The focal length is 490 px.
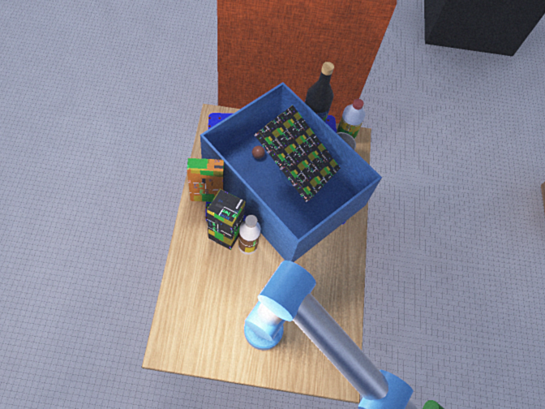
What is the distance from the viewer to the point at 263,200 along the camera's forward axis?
145.2cm

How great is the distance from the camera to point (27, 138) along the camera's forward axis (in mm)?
2437

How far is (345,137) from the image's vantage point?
149.2 cm

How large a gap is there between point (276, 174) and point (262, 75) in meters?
0.602

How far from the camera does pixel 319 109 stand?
141.0 centimetres

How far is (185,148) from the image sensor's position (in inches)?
98.23

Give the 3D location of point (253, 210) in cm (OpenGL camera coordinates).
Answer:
(-5.2, -1.7, -134.6)

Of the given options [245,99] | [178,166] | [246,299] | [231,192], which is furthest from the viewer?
[178,166]

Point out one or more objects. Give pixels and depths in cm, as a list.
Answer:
- bottle [249,235]: 126.6 cm
- box [225,218]: 121.0 cm

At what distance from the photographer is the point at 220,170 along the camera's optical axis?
1.278 m

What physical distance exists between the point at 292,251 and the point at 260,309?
25.8 cm

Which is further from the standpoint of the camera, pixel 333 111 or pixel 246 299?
pixel 333 111

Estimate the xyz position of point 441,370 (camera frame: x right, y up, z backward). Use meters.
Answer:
(0.711, -0.699, -2.131)

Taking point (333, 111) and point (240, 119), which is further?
point (333, 111)

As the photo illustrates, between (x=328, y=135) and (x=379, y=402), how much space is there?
72.9 centimetres

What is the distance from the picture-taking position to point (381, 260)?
2.326 m

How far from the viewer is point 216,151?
1.315 meters

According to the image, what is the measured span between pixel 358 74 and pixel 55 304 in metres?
1.570
